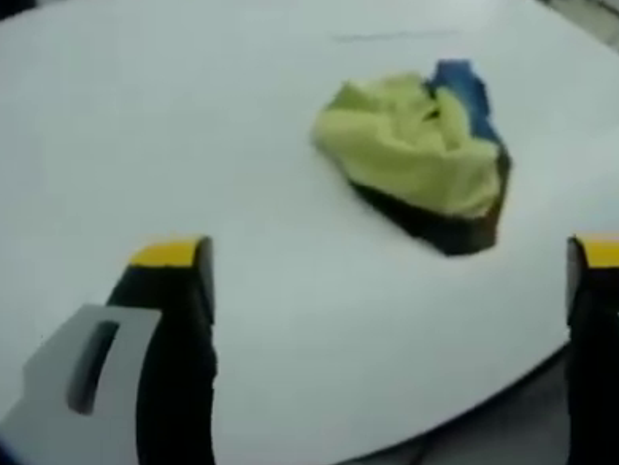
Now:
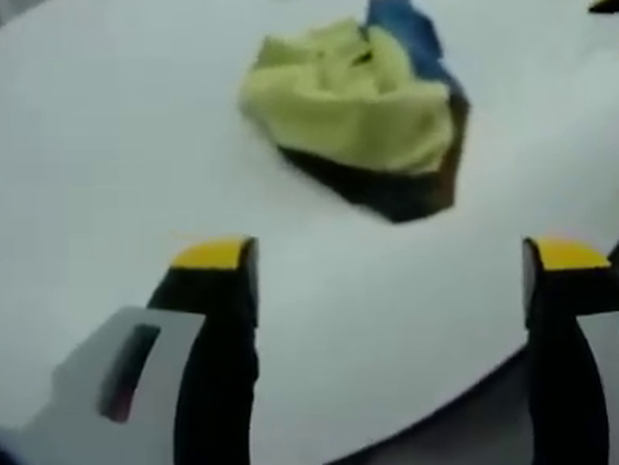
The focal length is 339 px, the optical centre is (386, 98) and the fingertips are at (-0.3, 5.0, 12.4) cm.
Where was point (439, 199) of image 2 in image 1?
[484, 239]
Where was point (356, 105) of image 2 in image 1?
[427, 158]
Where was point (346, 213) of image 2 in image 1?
[405, 244]
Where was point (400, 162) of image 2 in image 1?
[457, 208]
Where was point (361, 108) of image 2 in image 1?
[431, 161]
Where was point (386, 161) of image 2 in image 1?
[446, 206]
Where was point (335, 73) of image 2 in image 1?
[409, 126]
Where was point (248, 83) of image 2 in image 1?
[322, 121]
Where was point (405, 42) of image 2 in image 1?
[466, 103]
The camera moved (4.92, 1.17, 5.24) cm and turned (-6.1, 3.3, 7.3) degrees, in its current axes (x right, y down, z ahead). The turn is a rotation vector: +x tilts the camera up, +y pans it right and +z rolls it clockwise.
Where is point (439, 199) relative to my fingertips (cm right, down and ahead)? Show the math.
Match in image 1: (484, 239)
Lens distortion: too large to triangulate
Depth by eye ≈ 27.1 cm
Right of the camera ≈ 4.4 cm
Down from the camera ≈ 8.4 cm
Offset = (right, down, depth) − fingertips = (4.4, 8.4, 27.1) − (-0.3, 5.0, 12.4) = (4.7, 3.4, 14.7) cm
Would the fingertips close on that exact spot? no
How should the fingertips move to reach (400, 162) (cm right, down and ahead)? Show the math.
Match in image 1: (457, 208)
Lens distortion: too large to triangulate
Depth by eye ≈ 27.3 cm
Right of the camera = (x − centre x) × depth / focal length = (400 − 386) × 27.3 / 339 = 1.1 cm
Down from the camera = (y − centre y) × depth / focal length = (162 − 98) × 27.3 / 339 = 5.2 cm
Offset = (right, down, depth) − fingertips = (1.1, 5.2, 27.3) − (-0.3, 5.0, 12.4) = (1.4, 0.2, 14.9) cm
Would the fingertips close on that exact spot? no
